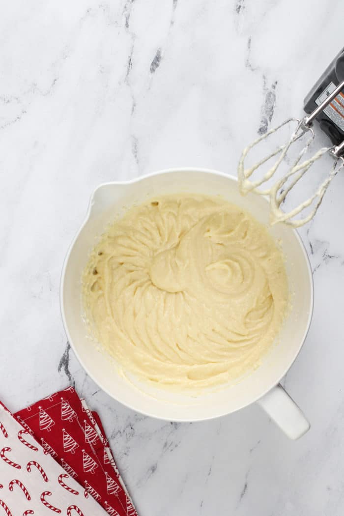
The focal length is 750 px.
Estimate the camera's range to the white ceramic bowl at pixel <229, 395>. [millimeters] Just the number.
785
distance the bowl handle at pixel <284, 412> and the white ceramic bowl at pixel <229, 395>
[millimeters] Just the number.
79
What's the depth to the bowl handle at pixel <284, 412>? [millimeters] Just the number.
723
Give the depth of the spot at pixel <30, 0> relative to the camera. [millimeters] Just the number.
824
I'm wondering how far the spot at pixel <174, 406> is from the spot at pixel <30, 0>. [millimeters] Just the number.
466
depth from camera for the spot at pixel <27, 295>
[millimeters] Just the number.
833
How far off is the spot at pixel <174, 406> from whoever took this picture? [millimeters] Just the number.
783
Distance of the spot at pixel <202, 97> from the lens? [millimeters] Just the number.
824
